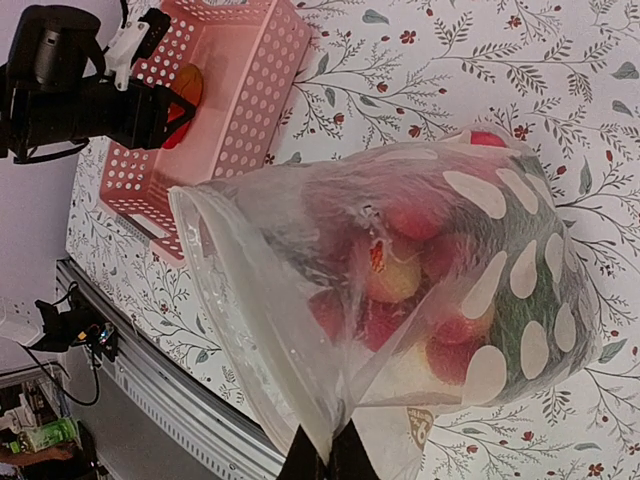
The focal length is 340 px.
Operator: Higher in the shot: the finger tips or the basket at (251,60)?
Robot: the basket at (251,60)
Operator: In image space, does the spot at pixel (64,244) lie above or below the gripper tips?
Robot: above
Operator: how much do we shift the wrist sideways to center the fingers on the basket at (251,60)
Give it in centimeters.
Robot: 6.2 left
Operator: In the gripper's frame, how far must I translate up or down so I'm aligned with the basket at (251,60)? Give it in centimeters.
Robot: 11.4 up
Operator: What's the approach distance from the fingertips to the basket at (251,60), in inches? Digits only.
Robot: 9.7
